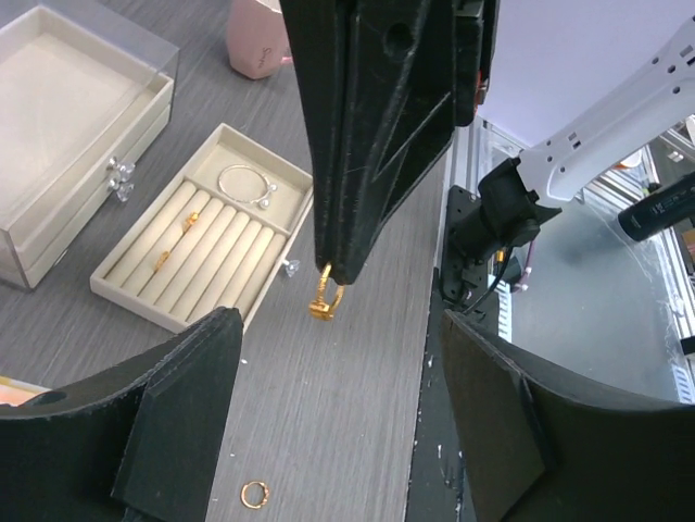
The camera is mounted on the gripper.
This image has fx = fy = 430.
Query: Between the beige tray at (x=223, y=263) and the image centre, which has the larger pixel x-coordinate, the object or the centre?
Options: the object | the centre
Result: the centre
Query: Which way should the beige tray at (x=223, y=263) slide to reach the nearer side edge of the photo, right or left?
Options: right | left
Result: left
